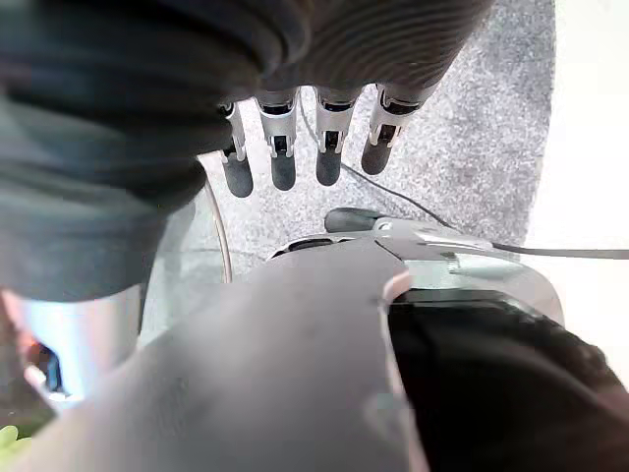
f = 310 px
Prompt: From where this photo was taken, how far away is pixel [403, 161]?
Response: 24.8 inches.

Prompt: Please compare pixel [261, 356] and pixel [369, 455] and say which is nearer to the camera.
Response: Pixel [369, 455].

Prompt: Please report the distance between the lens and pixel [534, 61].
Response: 22.8 inches.

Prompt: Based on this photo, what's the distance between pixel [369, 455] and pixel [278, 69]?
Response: 3.4 inches.

